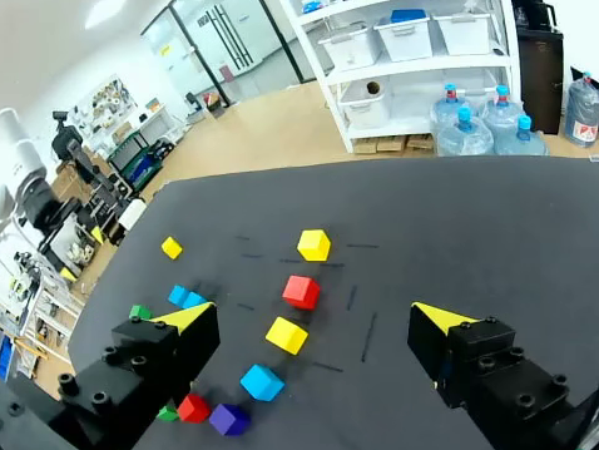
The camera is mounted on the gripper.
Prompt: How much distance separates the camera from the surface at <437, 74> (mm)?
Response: approx. 1476 millimetres

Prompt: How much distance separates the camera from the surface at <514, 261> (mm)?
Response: approx. 226 millimetres

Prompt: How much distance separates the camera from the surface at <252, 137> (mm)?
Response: approx. 2839 millimetres

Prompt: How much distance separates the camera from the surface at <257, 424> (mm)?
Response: approx. 239 millimetres

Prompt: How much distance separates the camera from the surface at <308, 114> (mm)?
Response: approx. 2618 millimetres

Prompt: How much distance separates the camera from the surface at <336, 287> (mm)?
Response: approx. 320 millimetres

